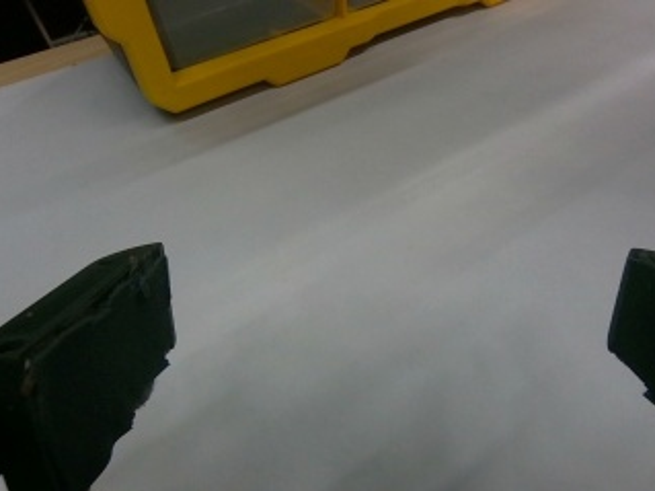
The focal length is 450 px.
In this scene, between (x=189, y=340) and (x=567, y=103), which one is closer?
(x=189, y=340)

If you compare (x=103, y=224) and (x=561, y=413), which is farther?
(x=103, y=224)

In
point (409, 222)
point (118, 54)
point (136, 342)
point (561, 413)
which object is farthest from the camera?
point (118, 54)

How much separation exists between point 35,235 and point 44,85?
0.501ft

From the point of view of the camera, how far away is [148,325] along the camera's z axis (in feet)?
0.241

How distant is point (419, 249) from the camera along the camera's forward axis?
0.193 metres

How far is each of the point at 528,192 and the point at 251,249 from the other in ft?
0.441

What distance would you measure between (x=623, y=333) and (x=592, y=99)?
9.20 inches

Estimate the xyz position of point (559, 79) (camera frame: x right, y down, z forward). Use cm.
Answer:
(14.8, -10.6, 27.5)

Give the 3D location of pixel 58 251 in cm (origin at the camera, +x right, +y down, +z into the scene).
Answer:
(-12.3, 0.3, 21.0)

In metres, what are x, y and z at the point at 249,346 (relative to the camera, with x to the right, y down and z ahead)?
(-0.029, 0.038, 0.169)

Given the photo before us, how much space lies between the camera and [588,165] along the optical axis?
0.723 feet

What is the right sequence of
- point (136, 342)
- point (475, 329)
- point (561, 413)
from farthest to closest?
point (475, 329) > point (561, 413) > point (136, 342)

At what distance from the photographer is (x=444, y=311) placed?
17.2 centimetres

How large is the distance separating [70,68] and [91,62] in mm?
14

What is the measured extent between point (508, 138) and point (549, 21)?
0.157 meters

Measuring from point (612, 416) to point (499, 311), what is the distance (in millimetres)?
50

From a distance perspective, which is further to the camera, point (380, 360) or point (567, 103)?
point (567, 103)

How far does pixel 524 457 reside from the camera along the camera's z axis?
0.135 meters

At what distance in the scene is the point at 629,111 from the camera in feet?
0.813

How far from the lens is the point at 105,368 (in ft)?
0.206

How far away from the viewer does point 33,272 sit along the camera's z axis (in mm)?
202

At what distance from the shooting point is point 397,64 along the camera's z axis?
0.299m
